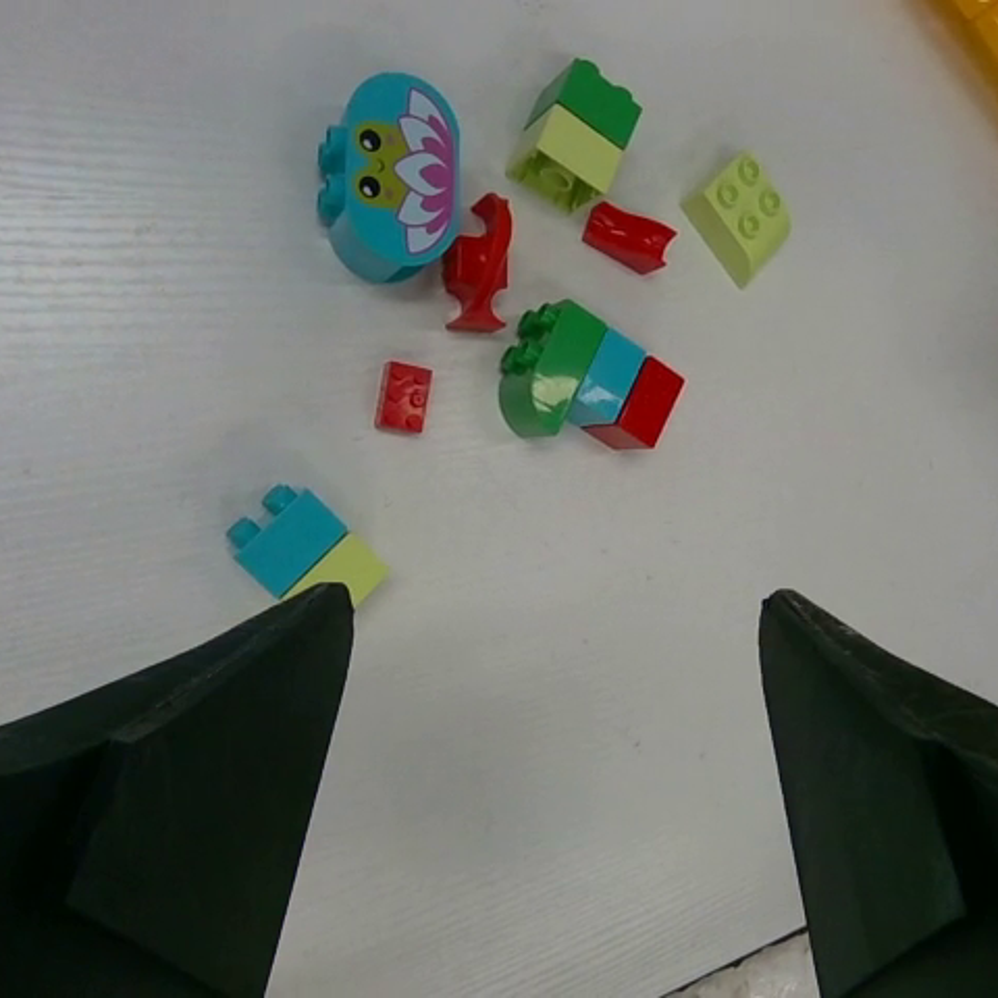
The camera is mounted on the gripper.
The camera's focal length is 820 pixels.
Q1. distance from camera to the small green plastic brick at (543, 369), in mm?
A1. ~292 mm

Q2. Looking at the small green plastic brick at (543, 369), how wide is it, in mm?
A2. ~31 mm

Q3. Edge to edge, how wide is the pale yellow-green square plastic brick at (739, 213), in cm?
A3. ~3.7 cm

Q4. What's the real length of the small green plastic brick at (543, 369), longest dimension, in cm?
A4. ~5.3 cm

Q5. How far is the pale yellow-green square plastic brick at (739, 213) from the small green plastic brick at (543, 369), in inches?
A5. ~4.8 in

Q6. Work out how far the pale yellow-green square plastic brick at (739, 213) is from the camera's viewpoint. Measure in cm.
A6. ~34.4 cm

